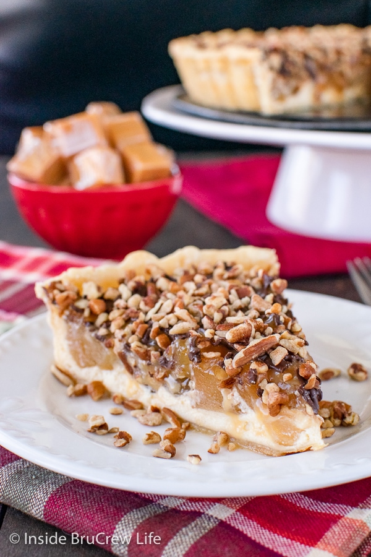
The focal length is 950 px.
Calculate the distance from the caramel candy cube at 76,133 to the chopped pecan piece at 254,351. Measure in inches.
8.2 inches
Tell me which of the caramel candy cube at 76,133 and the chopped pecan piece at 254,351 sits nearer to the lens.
The chopped pecan piece is in front.
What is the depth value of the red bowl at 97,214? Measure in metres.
Somewhere near 0.465 metres.
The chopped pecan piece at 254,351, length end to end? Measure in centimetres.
close to 2.0 centimetres
